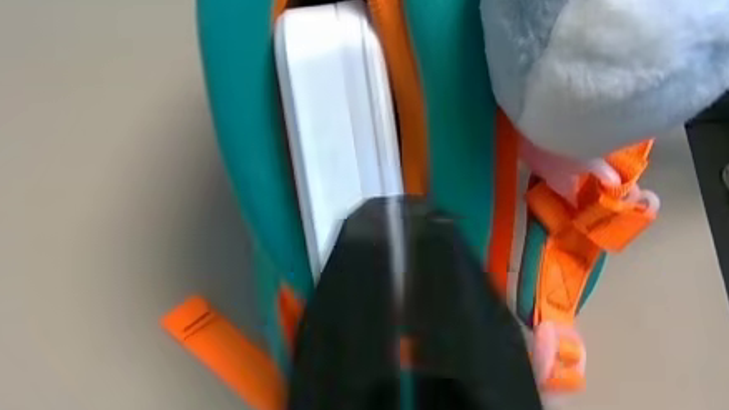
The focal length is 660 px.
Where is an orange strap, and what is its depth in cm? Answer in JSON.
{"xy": [198, 326], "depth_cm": 32.4}
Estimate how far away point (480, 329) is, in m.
0.083
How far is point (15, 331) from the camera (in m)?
0.315
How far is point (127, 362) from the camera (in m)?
0.309
